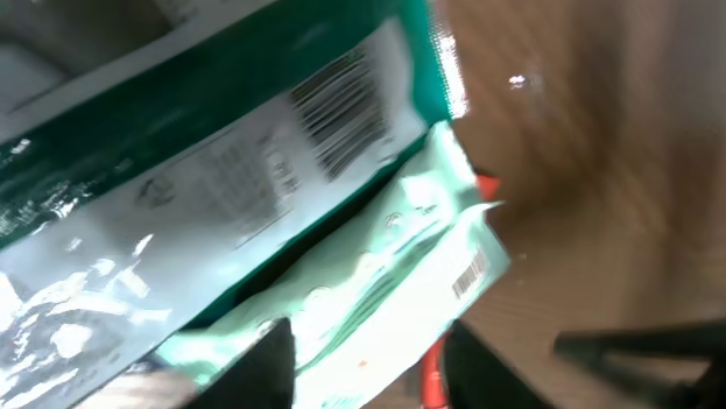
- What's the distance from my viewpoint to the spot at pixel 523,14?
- Roughly 0.192 metres
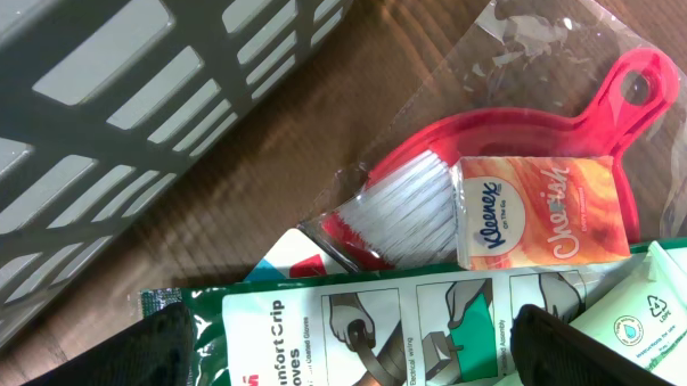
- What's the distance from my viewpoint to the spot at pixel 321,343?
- Roughly 0.187 metres
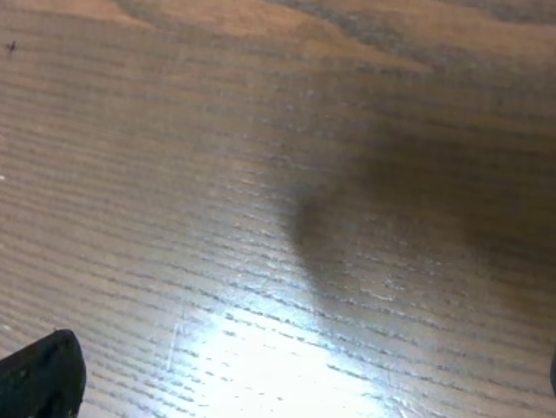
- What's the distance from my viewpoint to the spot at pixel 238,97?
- Roughly 0.166 metres
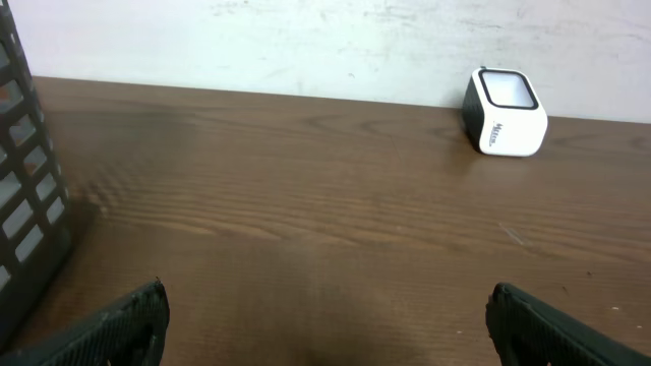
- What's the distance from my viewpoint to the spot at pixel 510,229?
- Roughly 0.396 metres
